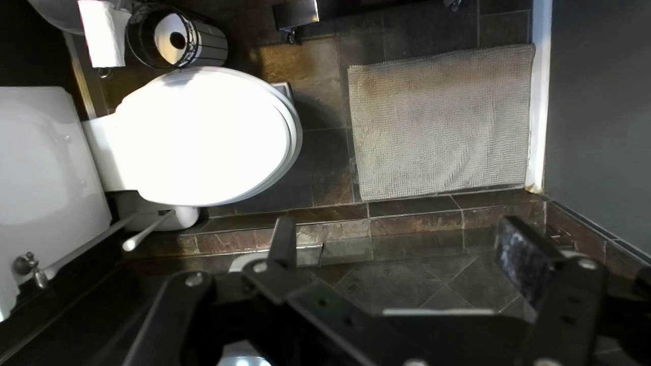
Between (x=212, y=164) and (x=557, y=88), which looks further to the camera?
(x=557, y=88)

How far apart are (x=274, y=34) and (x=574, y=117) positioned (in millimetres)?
932

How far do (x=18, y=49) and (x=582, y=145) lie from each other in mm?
1531

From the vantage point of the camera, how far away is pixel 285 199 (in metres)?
1.42

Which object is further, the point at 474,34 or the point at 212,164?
the point at 474,34

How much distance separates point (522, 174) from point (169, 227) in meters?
1.27

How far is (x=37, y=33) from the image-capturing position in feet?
3.47

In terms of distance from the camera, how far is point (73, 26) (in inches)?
40.10

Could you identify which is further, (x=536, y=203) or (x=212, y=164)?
(x=536, y=203)

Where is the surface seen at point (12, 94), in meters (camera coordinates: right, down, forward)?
(-0.680, -0.198, 0.807)

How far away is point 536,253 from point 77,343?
50.36 inches

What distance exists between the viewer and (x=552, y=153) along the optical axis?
117.1 centimetres

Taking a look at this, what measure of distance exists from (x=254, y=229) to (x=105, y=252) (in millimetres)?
494

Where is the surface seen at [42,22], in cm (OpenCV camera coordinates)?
(-82.5, -47.2, 107.9)

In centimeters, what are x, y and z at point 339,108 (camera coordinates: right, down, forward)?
(4.1, -26.6, 128.4)

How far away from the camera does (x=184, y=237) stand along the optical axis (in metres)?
1.30

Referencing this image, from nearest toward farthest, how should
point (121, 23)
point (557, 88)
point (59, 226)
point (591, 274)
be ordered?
point (591, 274) < point (121, 23) < point (59, 226) < point (557, 88)

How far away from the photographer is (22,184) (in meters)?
0.80

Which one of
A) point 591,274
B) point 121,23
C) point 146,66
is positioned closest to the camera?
point 591,274

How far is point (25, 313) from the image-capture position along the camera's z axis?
946mm

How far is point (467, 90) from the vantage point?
1232 mm

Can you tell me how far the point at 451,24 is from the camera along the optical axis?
46.82 inches

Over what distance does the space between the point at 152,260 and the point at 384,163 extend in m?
0.90
